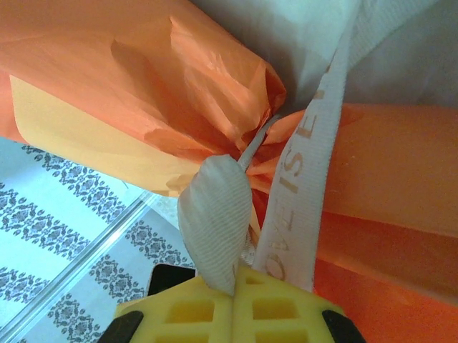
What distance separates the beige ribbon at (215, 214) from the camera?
7.3 centimetres
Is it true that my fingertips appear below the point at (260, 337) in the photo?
no
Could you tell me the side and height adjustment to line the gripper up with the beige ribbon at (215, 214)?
0.4 centimetres to the left / 3.1 centimetres up
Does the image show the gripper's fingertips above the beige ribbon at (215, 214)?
no
